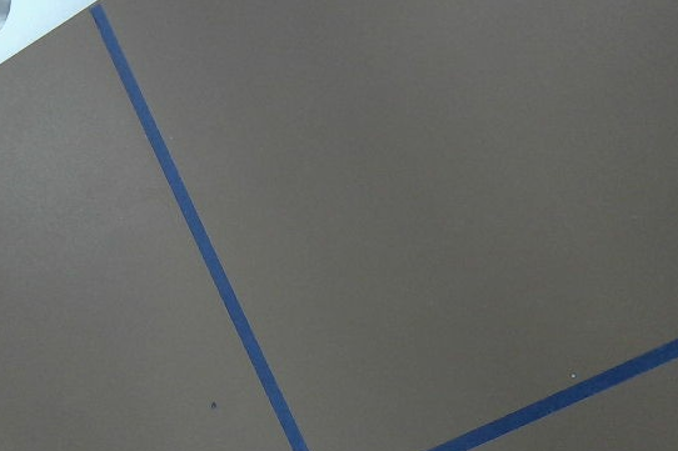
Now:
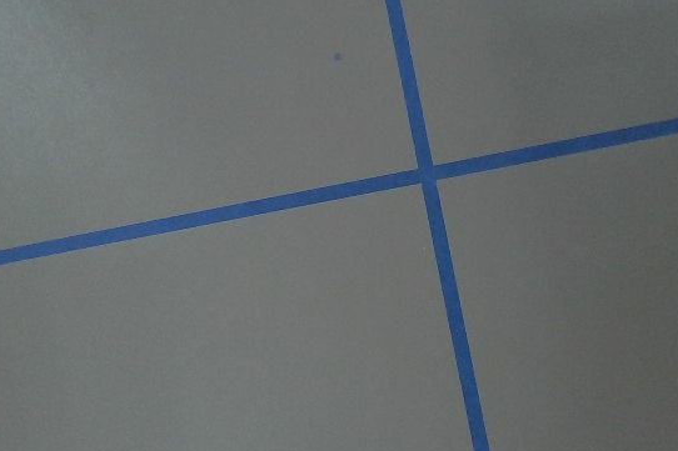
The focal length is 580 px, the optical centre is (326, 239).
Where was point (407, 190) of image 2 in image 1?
out of view
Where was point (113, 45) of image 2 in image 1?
[18, 439]
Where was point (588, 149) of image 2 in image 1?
[474, 446]
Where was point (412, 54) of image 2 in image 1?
[280, 387]
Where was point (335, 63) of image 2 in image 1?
[213, 412]
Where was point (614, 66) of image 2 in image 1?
[476, 355]
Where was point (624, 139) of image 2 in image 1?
[507, 427]
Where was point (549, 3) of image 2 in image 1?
[395, 306]
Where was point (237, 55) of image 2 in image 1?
[124, 425]
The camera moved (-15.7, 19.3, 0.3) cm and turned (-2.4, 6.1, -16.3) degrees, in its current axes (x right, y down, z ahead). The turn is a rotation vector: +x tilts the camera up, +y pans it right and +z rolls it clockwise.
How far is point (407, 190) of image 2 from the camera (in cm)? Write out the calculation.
Same point in image 1: out of view, so can't triangulate
Depth ~ 39.2 cm
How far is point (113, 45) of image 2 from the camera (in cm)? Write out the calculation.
Same point in image 1: (18, 439)
Lens distortion: small
Corrected for the turn = (18, 439) rotated by (2.4, -6.1, 16.3) degrees = (-106, 317)
Shift in y = 317 - 45 = 272 px
Pixels from centre = 317 - 239 = 78 px
Depth = (focal length * move down - pixels from centre * move ahead) / shift = (580 * 19.3 - 78 * 0.3) / 272 = (11194 - 23.4) / 272 = 11170.6 / 272 = 41.1 cm
